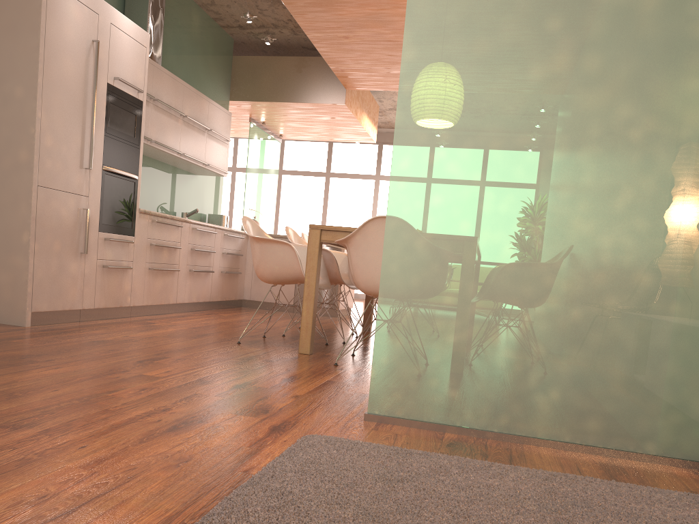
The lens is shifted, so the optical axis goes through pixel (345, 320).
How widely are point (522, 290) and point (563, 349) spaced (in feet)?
0.80

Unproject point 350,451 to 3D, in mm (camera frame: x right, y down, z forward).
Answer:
(15, 382, 1756)

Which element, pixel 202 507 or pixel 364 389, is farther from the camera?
pixel 364 389

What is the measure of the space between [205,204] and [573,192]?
615cm

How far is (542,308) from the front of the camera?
207 centimetres

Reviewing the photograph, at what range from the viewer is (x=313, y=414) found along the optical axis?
7.37ft

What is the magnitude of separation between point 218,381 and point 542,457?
142 centimetres

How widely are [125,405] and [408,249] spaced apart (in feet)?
3.76

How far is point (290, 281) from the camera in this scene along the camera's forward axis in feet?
13.1

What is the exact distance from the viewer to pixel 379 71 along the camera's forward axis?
6.72 m

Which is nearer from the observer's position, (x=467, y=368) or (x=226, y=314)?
(x=467, y=368)

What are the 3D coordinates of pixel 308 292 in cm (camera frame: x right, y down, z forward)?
(-23, -18, 376)

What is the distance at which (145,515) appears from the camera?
125 cm

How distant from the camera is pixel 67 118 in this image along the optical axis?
158 inches

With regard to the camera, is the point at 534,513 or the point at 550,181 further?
the point at 550,181

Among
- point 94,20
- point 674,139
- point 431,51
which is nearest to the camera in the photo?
point 674,139

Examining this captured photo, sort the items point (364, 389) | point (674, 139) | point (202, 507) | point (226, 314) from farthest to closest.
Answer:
point (226, 314), point (364, 389), point (674, 139), point (202, 507)

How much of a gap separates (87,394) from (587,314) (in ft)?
5.94

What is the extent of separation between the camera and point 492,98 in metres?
2.06

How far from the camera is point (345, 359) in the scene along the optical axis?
374 cm

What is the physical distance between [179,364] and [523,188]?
1.86m

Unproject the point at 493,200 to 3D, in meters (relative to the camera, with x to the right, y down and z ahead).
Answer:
(0.51, -0.41, 2.08)

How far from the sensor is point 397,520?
1292 millimetres
